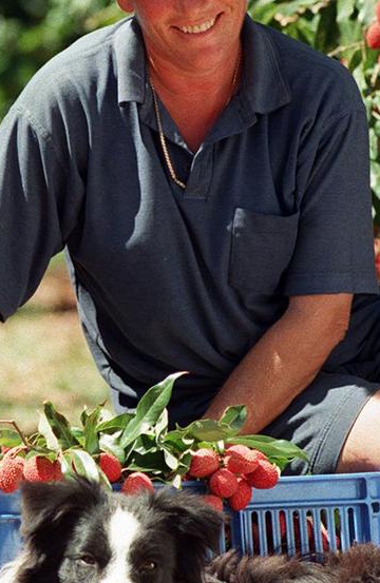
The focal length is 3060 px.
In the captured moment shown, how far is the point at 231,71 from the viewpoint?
22.6ft

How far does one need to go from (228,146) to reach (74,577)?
1801 millimetres

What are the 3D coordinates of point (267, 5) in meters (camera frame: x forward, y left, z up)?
(8.65, -0.22, 0.81)

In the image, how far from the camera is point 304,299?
6683 millimetres

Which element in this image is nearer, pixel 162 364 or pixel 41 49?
pixel 162 364

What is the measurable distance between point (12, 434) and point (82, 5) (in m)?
7.82

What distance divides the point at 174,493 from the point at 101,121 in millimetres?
1530

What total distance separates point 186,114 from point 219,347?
0.53 meters

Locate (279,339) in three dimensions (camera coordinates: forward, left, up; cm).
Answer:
(660, -19, -10)

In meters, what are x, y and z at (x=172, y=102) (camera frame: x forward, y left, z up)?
(6.85, 0.04, 0.42)

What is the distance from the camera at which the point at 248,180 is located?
674cm

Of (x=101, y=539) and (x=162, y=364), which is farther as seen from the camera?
(x=162, y=364)

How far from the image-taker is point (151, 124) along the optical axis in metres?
6.73

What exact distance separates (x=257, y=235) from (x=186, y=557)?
151 centimetres

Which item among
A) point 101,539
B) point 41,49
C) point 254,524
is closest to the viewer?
point 101,539

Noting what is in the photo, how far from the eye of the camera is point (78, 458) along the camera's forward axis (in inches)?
218

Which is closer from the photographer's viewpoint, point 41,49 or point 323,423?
point 323,423

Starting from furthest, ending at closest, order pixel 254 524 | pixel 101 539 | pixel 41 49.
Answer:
pixel 41 49
pixel 254 524
pixel 101 539

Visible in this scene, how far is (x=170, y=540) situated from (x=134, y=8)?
185 cm

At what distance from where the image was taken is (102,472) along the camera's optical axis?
5.47 m

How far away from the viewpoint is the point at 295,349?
6579 mm

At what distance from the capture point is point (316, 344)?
6641 mm

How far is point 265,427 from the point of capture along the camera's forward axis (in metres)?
6.64
